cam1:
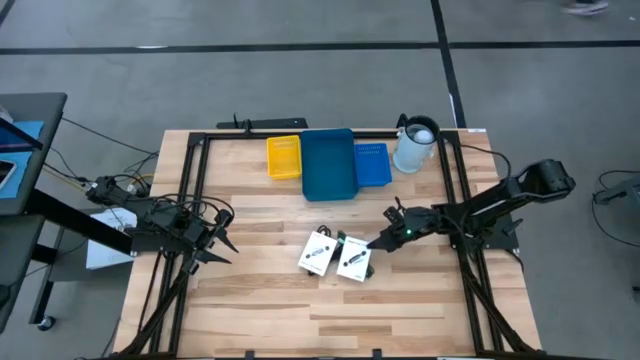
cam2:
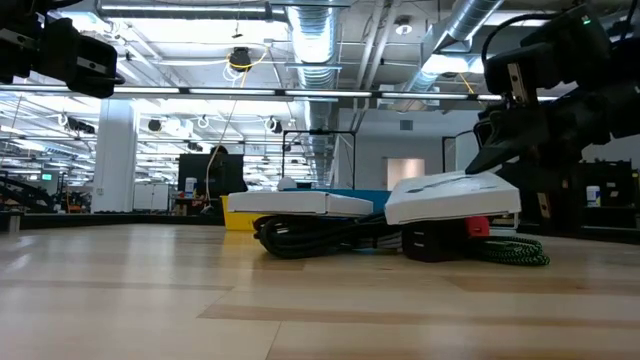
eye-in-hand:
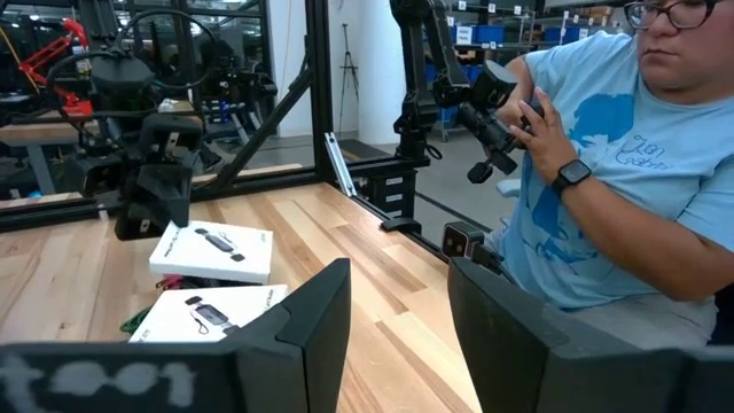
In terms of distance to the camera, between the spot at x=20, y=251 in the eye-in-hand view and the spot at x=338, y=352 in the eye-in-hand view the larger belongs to the spot at x=20, y=251 in the eye-in-hand view.
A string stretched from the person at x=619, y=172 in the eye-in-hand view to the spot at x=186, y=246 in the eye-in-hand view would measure 0.559 m.
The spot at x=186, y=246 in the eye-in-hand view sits 0.390 m from the camera.
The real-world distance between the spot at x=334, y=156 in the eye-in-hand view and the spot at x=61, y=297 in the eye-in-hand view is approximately 0.493 m.
